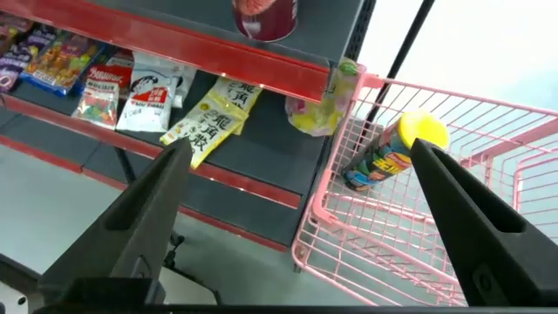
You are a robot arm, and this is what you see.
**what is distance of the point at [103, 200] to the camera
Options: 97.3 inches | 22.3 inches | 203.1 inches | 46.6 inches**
46.6 inches

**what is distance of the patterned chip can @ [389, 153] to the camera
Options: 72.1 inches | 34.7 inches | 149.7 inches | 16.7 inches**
16.7 inches

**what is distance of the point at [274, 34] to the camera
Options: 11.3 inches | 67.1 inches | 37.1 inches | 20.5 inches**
11.3 inches

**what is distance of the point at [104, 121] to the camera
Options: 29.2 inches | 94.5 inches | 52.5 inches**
29.2 inches

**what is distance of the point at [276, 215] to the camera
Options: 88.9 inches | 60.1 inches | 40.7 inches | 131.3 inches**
40.7 inches

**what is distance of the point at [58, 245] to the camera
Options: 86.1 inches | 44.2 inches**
44.2 inches

